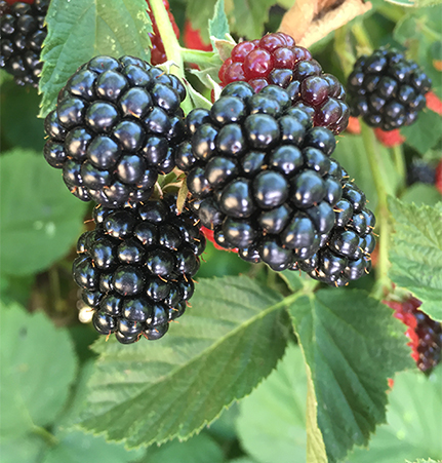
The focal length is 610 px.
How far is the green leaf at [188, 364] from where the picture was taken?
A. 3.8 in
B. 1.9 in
A
